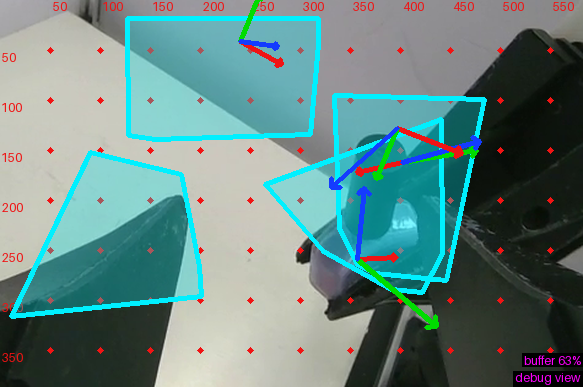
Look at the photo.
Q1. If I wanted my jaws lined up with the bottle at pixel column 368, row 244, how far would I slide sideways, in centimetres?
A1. right by 2.2 cm

